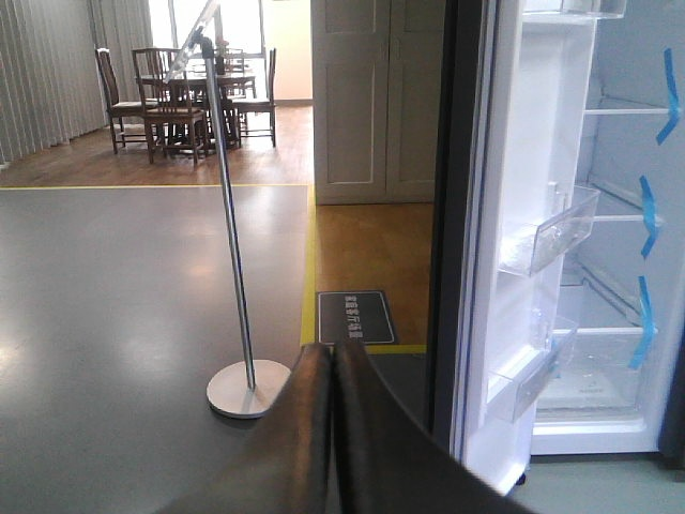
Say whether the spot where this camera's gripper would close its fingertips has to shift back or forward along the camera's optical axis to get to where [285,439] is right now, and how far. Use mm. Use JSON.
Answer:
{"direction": "back", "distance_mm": 43}

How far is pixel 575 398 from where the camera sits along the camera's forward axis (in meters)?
1.36

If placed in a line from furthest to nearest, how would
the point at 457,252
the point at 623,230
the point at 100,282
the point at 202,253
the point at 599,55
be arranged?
the point at 202,253, the point at 100,282, the point at 599,55, the point at 623,230, the point at 457,252

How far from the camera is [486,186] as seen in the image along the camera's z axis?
0.83m

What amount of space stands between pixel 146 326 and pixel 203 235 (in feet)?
3.56

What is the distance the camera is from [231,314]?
2205 mm

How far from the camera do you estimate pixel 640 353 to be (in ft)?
3.88

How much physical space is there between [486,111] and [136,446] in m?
1.29

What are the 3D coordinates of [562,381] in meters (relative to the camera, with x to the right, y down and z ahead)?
(0.601, 0.384, 1.376)

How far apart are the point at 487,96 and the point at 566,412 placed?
0.93 meters

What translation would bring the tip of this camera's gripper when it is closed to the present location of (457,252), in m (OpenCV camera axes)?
(0.210, 0.001, 0.749)

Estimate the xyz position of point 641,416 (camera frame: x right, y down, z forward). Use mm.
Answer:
(762, 447, 1301)

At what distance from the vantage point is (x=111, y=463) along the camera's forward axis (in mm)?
1429

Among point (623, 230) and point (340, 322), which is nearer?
point (623, 230)

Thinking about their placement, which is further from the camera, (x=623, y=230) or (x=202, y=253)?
(x=202, y=253)

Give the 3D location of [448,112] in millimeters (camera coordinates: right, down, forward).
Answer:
(188, -189, 834)

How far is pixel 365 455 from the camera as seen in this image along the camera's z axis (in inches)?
2.86

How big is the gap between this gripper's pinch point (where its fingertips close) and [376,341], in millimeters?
1861

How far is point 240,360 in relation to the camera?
73.57 inches

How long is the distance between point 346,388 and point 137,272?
9.007 ft

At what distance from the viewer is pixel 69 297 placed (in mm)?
2419

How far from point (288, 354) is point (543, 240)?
116.8 centimetres

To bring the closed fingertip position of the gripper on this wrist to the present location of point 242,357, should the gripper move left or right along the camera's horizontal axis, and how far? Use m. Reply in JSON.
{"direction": "left", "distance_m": 0.312}

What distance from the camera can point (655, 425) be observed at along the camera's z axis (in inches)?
50.24

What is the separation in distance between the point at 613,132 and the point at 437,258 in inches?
34.94

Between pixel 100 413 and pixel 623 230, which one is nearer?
pixel 623 230

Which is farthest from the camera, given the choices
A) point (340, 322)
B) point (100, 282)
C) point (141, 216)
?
point (141, 216)
